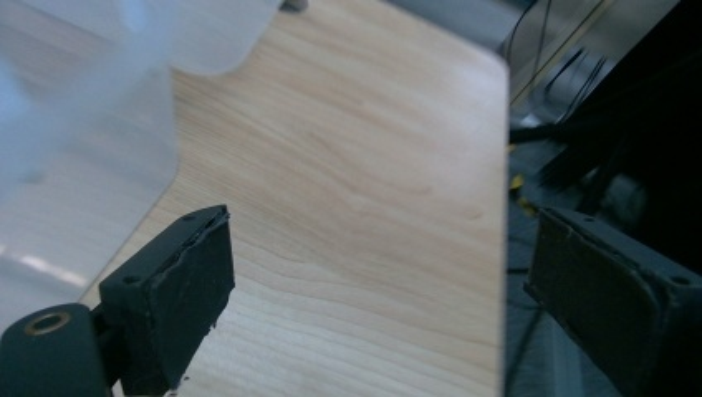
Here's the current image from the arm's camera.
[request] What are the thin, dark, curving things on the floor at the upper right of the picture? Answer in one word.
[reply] Cables
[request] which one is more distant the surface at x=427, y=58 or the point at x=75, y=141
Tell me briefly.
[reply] The surface at x=427, y=58 is more distant.
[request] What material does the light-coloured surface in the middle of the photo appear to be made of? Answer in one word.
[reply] Wood
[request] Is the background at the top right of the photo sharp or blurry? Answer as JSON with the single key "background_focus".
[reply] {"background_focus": "blurry"}
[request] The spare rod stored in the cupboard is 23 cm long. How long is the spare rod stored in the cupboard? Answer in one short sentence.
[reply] The spare rod is 23 cm long.
